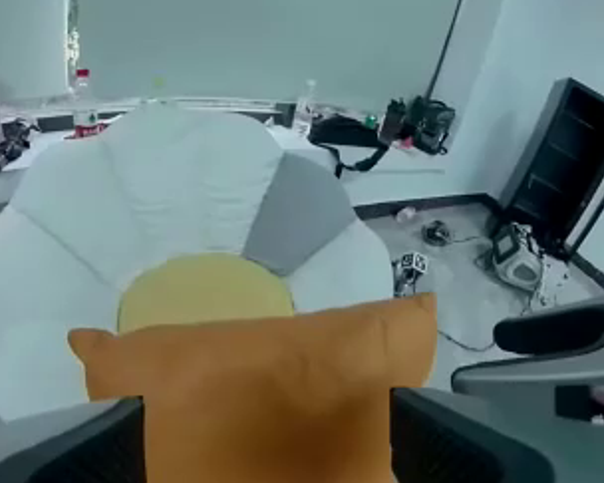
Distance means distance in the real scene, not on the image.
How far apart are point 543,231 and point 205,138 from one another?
1.748m

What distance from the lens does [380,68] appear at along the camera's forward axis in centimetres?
131.5

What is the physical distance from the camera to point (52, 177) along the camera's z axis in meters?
0.478

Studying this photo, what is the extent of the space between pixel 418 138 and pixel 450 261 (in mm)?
646

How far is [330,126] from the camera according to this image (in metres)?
1.220

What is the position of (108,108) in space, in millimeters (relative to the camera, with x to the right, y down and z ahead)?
(-587, -425, 785)

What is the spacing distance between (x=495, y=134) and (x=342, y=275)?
187.2 centimetres

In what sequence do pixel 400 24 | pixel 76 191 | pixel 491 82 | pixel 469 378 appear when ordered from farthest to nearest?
1. pixel 491 82
2. pixel 400 24
3. pixel 76 191
4. pixel 469 378

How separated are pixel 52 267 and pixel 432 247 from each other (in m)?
1.543

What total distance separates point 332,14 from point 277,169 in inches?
28.97

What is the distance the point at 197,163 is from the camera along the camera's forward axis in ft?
2.281

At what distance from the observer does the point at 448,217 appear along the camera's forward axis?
6.079 feet

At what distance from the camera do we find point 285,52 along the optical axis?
1.019 meters

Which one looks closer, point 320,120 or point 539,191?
point 320,120

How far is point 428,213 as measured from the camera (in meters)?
1.818

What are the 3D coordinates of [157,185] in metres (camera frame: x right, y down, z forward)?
(-0.327, -0.132, 0.637)

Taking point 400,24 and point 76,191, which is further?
point 400,24

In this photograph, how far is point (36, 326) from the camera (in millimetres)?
341

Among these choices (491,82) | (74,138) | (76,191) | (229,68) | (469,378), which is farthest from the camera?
(491,82)

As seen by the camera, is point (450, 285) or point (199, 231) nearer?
point (199, 231)

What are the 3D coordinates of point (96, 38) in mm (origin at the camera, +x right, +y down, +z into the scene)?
(-555, -583, 646)

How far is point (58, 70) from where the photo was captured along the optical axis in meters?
0.703

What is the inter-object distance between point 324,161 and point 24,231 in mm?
1008
